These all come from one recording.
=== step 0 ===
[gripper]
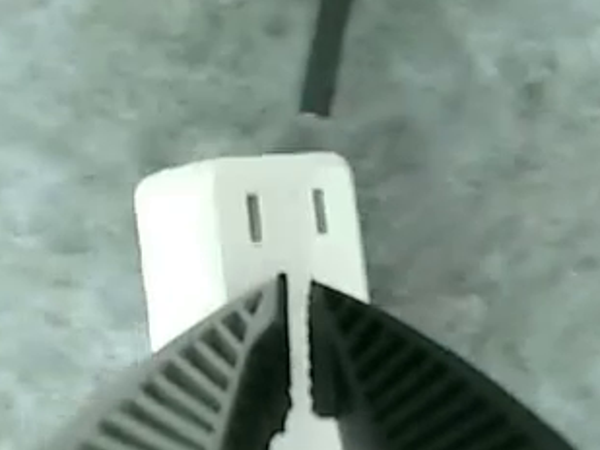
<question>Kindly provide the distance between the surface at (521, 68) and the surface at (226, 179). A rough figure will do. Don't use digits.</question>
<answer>fifty-four millimetres</answer>
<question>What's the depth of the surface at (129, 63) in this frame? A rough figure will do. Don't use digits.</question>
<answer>one hundred fifty-two millimetres</answer>
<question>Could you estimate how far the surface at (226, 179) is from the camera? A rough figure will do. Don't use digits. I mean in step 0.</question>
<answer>one hundred twenty-five millimetres</answer>
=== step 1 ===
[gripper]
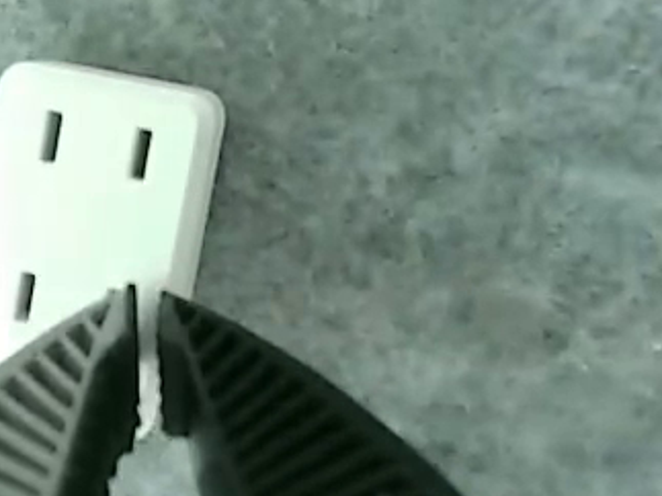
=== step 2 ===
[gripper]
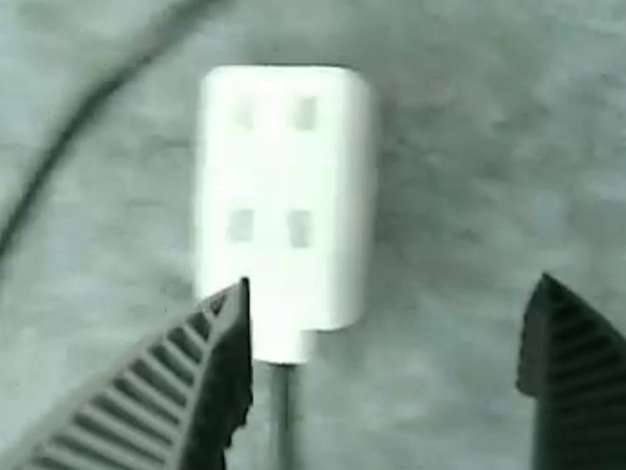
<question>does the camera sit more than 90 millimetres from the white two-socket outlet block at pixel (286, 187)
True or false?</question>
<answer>true</answer>
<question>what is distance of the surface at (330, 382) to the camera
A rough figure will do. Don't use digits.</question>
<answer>one hundred seventy millimetres</answer>
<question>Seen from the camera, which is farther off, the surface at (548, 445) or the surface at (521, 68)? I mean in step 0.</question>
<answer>the surface at (521, 68)</answer>
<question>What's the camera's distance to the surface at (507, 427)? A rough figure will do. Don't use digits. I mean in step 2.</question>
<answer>one hundred fifty-nine millimetres</answer>
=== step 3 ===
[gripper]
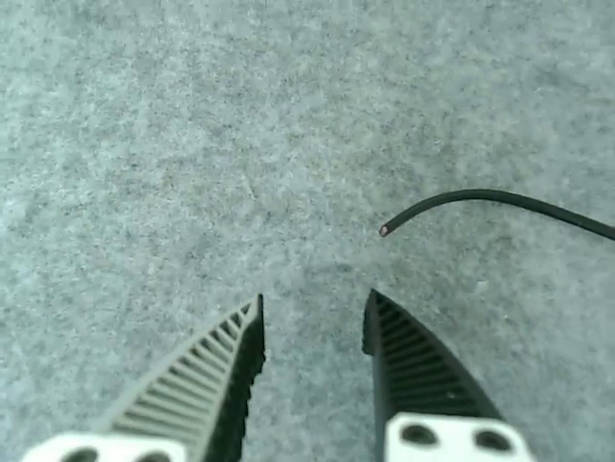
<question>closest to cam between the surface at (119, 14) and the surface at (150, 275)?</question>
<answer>the surface at (150, 275)</answer>
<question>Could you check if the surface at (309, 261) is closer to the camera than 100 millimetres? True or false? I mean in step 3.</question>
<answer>false</answer>
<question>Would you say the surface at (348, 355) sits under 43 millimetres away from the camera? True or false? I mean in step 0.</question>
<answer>false</answer>
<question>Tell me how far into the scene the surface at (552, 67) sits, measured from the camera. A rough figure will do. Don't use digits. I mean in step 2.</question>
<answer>one hundred fifty-seven millimetres</answer>
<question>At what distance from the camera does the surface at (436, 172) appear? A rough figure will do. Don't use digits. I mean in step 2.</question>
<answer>one hundred sixty-four millimetres</answer>
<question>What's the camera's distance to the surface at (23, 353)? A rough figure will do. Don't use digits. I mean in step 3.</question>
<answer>one hundred sixty-eight millimetres</answer>
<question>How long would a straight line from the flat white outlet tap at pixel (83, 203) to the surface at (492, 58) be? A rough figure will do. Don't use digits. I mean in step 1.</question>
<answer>sixty-two millimetres</answer>
